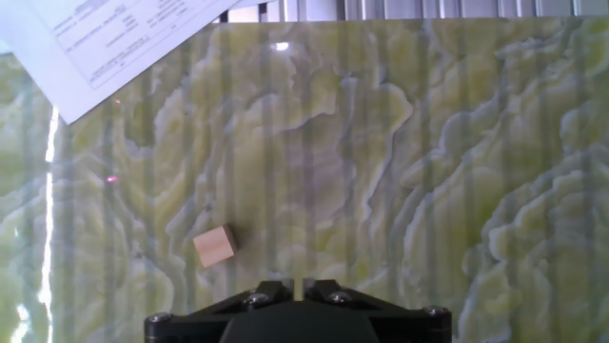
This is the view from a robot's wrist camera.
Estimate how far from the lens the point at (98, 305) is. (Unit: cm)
43 centimeters
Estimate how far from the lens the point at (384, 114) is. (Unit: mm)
435 millimeters
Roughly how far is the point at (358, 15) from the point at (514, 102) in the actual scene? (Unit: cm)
18 centimeters
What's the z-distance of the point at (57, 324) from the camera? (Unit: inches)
17 inches
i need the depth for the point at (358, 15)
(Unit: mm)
440 millimeters
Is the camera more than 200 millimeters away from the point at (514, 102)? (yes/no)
yes
